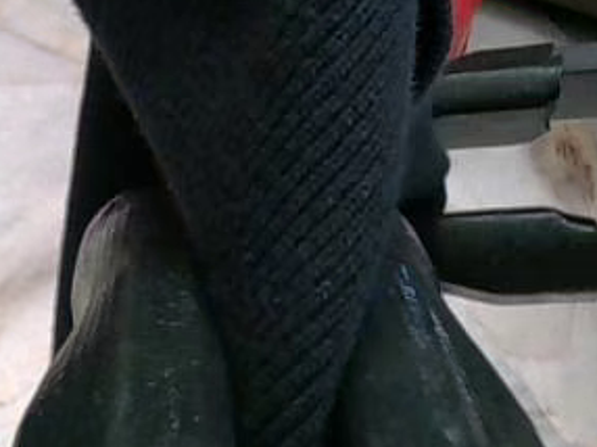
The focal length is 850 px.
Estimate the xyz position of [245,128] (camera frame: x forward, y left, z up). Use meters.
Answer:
(0.065, 0.004, 0.007)

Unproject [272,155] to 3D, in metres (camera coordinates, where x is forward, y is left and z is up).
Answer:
(0.064, 0.002, 0.005)

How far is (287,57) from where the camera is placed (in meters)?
0.063

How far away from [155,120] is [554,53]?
143 millimetres

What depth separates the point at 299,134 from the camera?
0.064 metres

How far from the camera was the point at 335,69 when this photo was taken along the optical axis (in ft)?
0.209

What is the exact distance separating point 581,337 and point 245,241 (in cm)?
107.7

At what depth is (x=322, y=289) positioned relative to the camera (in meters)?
0.063

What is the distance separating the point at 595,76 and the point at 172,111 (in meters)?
0.141

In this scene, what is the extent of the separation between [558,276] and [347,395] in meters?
0.123

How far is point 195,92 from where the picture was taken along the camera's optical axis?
0.067 metres

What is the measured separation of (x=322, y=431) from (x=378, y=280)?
0.49 inches

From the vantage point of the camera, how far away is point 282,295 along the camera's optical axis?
0.063 m

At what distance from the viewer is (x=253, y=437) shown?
2.43 inches

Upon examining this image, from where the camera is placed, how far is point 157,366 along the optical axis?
0.058 meters

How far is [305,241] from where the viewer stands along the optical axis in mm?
63

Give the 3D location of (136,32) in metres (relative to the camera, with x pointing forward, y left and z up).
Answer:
(0.070, 0.014, 0.016)
